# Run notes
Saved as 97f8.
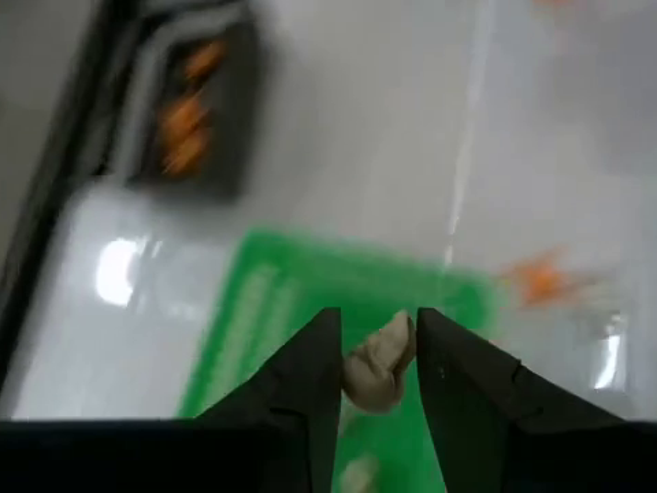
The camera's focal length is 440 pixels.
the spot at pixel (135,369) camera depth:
272 mm
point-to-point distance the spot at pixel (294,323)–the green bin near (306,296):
16 mm
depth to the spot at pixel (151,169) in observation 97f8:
302 mm
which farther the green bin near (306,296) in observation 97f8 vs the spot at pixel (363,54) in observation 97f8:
the spot at pixel (363,54) in observation 97f8
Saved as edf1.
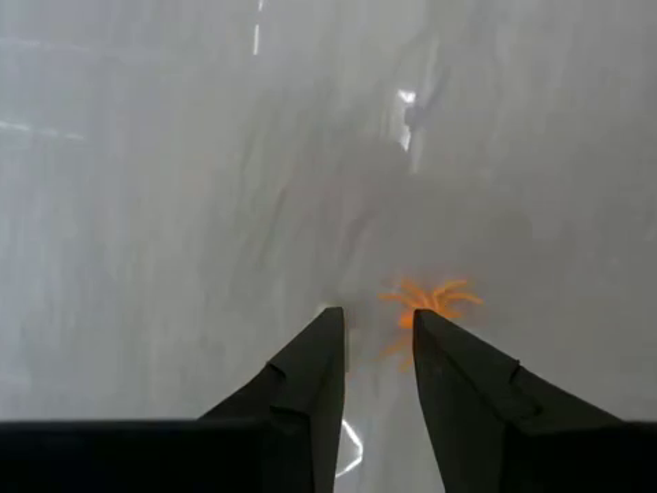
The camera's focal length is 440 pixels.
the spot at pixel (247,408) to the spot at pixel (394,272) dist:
88 mm
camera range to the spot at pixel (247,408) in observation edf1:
61 mm
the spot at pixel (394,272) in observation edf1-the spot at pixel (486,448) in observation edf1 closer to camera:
the spot at pixel (486,448) in observation edf1
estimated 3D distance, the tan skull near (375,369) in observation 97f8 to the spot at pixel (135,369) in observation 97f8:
215 mm
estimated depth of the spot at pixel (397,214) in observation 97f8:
238 mm
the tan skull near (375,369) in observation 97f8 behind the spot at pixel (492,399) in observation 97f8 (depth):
43 mm
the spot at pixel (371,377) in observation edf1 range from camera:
147 mm
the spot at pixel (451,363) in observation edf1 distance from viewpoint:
77 mm
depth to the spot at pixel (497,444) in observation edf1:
61 mm
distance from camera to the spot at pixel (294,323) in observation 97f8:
234 mm
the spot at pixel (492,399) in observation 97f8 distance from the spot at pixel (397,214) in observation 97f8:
179 mm
